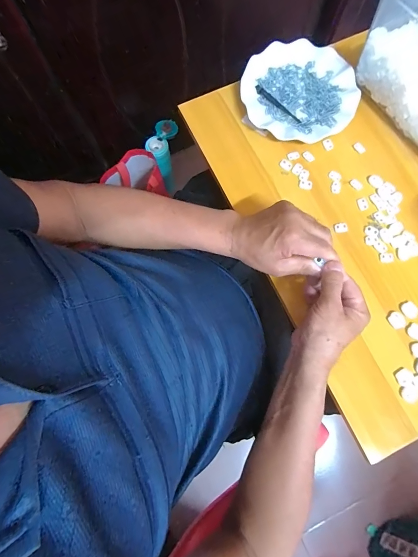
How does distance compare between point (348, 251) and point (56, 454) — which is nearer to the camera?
point (56, 454)

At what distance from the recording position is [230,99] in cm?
48.8

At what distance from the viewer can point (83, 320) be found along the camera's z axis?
0.785 ft

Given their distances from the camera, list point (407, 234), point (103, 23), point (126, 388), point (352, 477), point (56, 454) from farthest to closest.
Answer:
point (352, 477) > point (103, 23) > point (407, 234) > point (126, 388) > point (56, 454)

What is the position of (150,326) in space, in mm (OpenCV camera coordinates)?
(-58, 48, 296)

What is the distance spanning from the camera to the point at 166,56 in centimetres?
67.9

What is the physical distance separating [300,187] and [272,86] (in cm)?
18.2

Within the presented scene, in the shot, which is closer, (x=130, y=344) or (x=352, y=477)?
(x=130, y=344)

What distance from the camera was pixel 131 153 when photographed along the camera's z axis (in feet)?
2.51

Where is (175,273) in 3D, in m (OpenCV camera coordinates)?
(-0.042, -0.007, 0.368)

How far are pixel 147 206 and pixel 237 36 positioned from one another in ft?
1.92

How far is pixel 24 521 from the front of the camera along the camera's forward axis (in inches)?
5.92

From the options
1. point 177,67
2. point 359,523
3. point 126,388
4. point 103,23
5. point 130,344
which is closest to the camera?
point 126,388

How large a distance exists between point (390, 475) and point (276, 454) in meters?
0.76

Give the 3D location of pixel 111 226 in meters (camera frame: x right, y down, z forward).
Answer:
(-0.127, -0.068, 0.387)

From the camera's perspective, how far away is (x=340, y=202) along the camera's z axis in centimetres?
45.6

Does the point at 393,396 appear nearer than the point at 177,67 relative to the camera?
Yes

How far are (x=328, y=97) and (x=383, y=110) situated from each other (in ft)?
0.30

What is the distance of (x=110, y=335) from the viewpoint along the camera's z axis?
255 millimetres

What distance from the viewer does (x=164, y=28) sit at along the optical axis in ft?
2.02

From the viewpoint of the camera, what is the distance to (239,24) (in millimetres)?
670

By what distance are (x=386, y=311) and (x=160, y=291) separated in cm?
32.3

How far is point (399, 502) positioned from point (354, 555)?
0.18 metres
